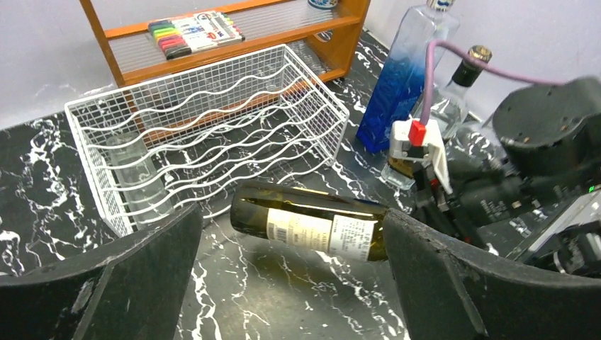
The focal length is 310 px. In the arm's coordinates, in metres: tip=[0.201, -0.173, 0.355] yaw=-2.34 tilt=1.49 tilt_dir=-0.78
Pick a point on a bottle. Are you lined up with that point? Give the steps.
Bottle: pixel (324, 222)
Spot straight below the gripper: (263, 324)
Error right in the image ≈ 0.060 m
Error up in the image ≈ 0.087 m
Image right, in the arm's axes = (cos(yaw), sin(yaw)) = (cos(-2.34), sin(-2.34)) = (-0.696, -0.718)
Image up, in the arm's axes = (-sin(yaw), cos(yaw)) = (0.718, -0.696)
Move = error right · image right + error up · image up = 0.060 · (-0.696, -0.718) + 0.087 · (0.718, -0.696) = (0.021, -0.104) m
Goal = tip + move = (0.201, -0.173) + (0.021, -0.104) = (0.222, -0.277) m
Length of the move = √(0.021² + (-0.104)²) = 0.106 m
Lined up (within 0.02 m)? 0.106 ≥ 0.02, so no
